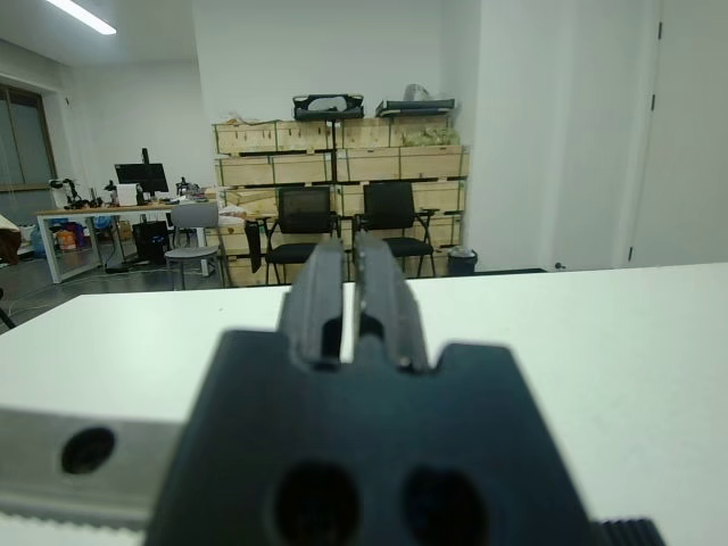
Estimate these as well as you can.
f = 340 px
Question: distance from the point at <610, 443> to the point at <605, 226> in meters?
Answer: 2.79

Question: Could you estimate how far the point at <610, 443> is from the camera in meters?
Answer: 0.24

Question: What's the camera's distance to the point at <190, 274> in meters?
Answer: 2.92

